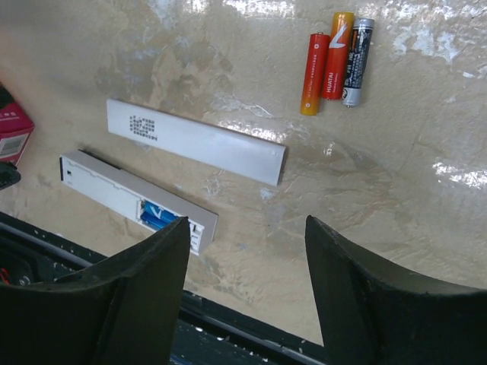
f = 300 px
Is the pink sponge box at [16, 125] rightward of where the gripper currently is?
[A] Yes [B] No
[B]
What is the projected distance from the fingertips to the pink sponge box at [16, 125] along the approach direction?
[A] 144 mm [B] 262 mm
[A]
